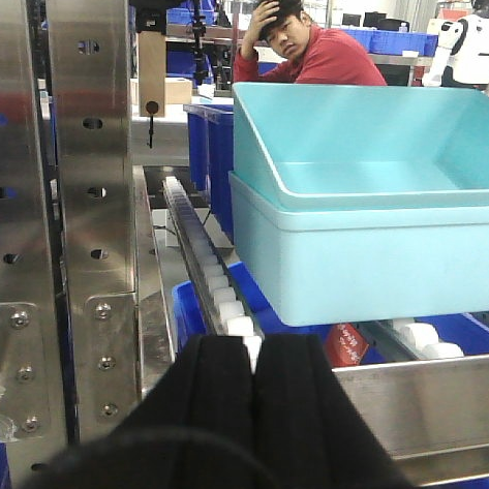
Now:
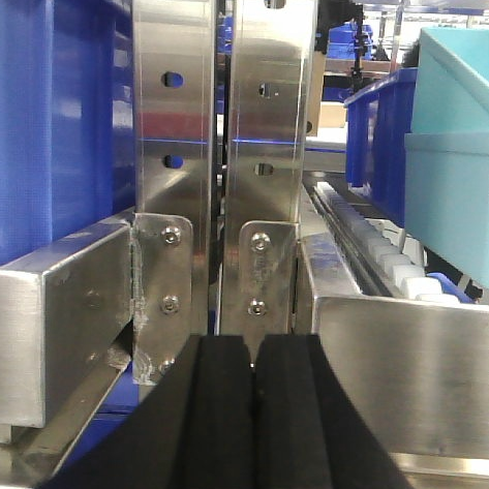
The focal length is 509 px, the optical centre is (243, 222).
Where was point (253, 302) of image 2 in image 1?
[103, 359]
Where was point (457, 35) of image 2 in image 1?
[260, 92]
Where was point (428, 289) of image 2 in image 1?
[242, 330]
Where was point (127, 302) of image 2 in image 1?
out of view
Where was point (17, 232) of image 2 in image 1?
out of view
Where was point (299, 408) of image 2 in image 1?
on the gripper
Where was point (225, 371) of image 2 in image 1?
on the gripper
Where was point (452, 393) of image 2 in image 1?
hidden
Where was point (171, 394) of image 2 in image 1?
on the gripper
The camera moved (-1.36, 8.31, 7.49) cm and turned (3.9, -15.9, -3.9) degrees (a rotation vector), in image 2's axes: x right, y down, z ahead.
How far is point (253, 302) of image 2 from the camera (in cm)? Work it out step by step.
Same point in image 1: (103, 359)
Lens distortion: small
Without the rotation = (103, 359) rotated by (-3.9, 15.9, 3.9) degrees = (236, 386)
Parallax in y = 386 - 302 = 84 px
Pixels from centre = 386 - 222 = 164 px
Depth = (focal length × move down - pixels from centre × move ahead) / parallax = (509 × 8.31 - 164 × 7.49) / 84 = (4229.79 - 1228.36) / 84 = 3001.43 / 84 = 35.7 cm
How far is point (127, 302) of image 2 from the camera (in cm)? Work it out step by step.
Same point in image 1: out of view, so can't triangulate
Depth ≈ 34.2 cm
